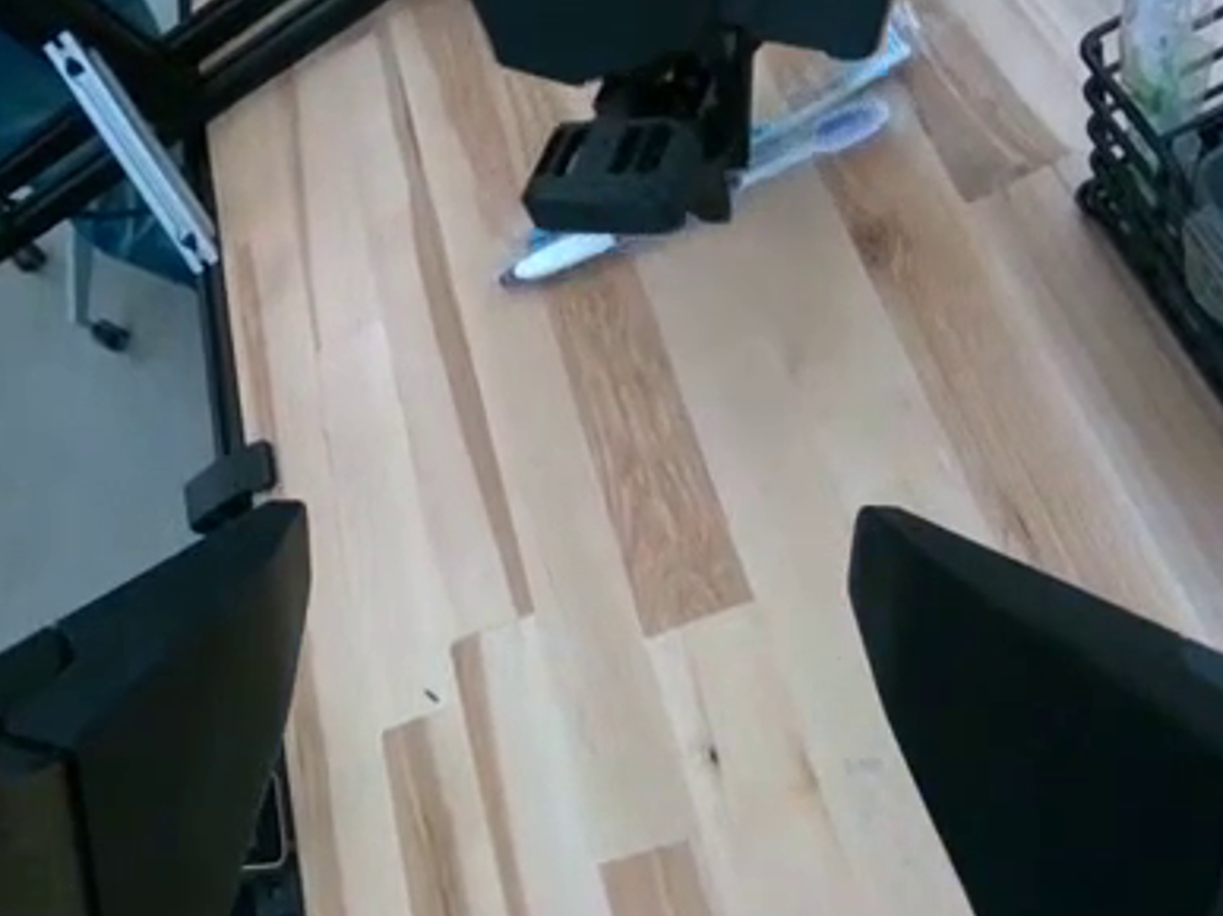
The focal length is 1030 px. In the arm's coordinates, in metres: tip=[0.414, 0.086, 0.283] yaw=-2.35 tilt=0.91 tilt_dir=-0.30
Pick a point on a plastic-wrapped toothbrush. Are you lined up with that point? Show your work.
Plastic-wrapped toothbrush: pixel (832, 118)
Spot straight below the gripper: (963, 734)
Error right in the picture ≈ -0.006 m
Error up in the picture ≈ 0.245 m
Picture right, in the arm's axes = (cos(yaw), sin(yaw)) = (cos(-2.35), sin(-2.35)) = (-0.703, -0.711)
Picture up, in the arm's axes = (-sin(yaw), cos(yaw)) = (0.711, -0.703)
Move = error right · picture right + error up · picture up = -0.006 · (-0.703, -0.711) + 0.245 · (0.711, -0.703) = (0.178, -0.168) m
Target = tip + move = (0.414, 0.086) + (0.178, -0.168) = (0.592, -0.082) m
Distance to move = √(0.178² + (-0.168)²) = 0.245 m
Lined up (within 0.02 m)? 0.245 ≥ 0.02, so no
